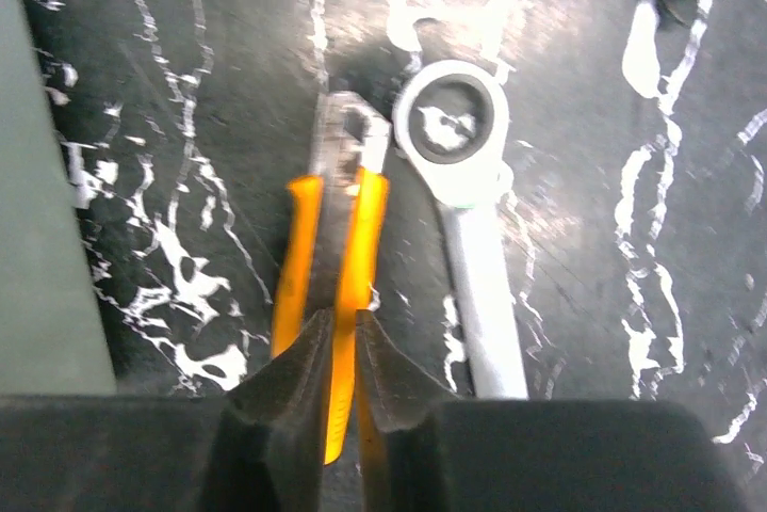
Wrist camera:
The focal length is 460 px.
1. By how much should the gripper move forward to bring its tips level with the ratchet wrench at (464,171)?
1.1 in.
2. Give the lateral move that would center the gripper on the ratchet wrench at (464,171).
Right: 1.7 in.
